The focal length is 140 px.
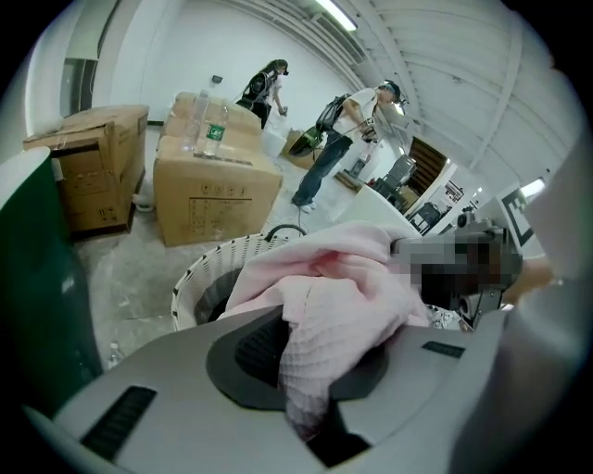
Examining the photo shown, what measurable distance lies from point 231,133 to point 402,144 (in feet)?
18.431

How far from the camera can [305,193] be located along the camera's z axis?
1.376 meters

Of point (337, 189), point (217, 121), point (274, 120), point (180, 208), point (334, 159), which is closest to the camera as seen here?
point (217, 121)

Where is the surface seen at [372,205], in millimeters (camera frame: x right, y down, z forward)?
(909, -361, 1461)

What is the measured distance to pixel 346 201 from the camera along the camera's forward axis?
8.675 ft

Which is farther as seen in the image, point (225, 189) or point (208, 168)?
point (225, 189)

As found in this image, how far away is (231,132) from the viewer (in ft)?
2.082

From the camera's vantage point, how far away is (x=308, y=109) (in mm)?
2390

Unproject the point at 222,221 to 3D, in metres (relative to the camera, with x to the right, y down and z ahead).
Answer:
(-0.334, -0.075, 0.626)

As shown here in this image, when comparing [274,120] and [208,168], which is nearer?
[208,168]

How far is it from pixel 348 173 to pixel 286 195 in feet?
11.973

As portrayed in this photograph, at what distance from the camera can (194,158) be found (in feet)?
1.252

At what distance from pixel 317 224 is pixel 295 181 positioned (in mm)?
932

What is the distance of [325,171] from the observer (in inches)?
47.98

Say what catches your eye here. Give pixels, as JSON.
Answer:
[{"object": "fabric", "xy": [316, 352]}]

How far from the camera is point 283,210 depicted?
4.218ft

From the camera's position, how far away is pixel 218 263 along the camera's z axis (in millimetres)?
313

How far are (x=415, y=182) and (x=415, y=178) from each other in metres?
0.143
